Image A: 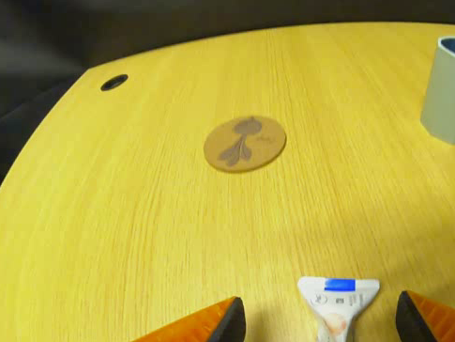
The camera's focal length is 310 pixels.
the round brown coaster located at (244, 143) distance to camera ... 28 cm.
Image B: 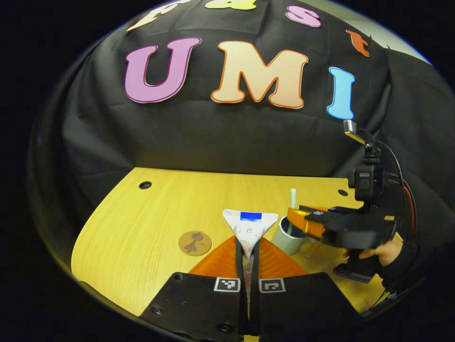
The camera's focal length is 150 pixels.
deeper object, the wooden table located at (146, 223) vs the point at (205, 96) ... The point at (205, 96).
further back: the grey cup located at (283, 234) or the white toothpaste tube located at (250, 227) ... The grey cup.
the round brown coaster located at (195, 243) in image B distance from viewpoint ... 31 cm.
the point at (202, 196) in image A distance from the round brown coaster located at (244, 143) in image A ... 7 cm.
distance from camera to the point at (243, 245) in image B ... 11 cm.
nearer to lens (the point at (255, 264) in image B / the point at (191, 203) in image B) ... The point at (255, 264) in image B.
